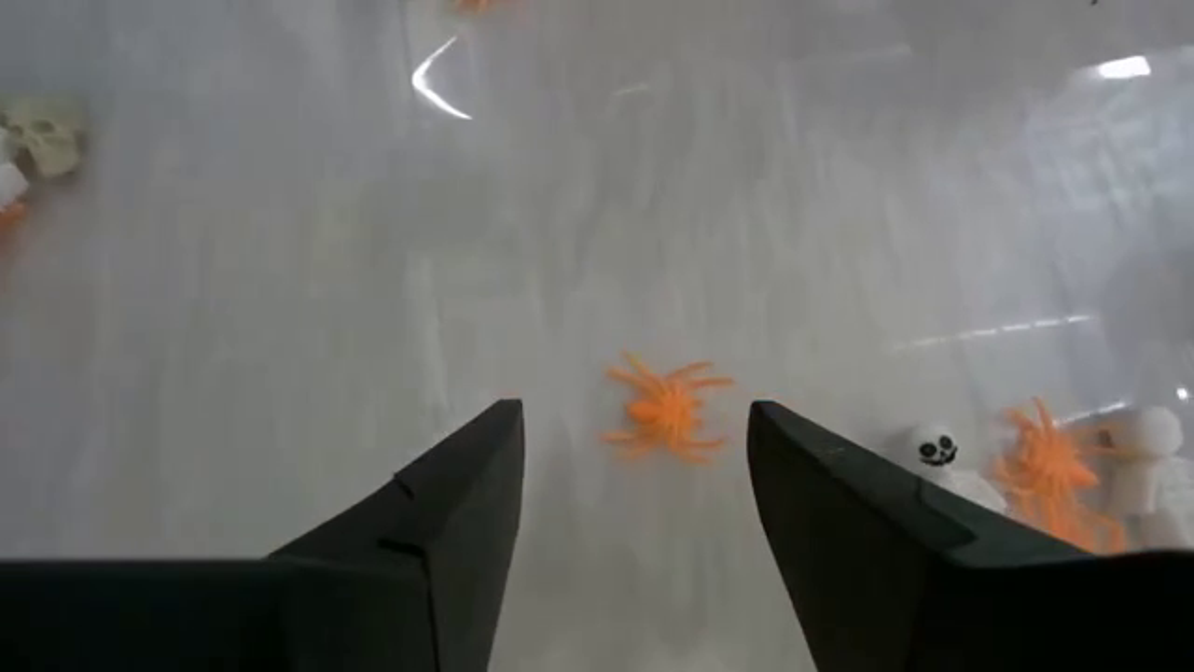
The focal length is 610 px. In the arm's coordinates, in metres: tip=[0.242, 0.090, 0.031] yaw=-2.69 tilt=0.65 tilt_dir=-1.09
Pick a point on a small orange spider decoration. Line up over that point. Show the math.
Small orange spider decoration: pixel (1041, 475)
Where the gripper would land: (642, 458)
Offset right in the image: about 0.098 m
Offset up in the image: about -0.004 m
Image right, in the arm's axes = (cos(yaw), sin(yaw)) = (cos(-2.69), sin(-2.69)) = (-0.900, -0.436)
Image up, in the arm's axes = (-sin(yaw), cos(yaw)) = (0.436, -0.900)
Move = offset right * image right + offset up * image up = 0.098 * (-0.900, -0.436) + (-0.004) * (0.436, -0.900) = (-0.090, -0.039) m
New position = tip + move = (0.242, 0.090) + (-0.090, -0.039) = (0.152, 0.051) m
Length of the move = sqrt((-0.090)^2 + (-0.039)^2) = 0.098 m
Lined up before the move (within 0.02 m)? 0.098 >= 0.02, so no
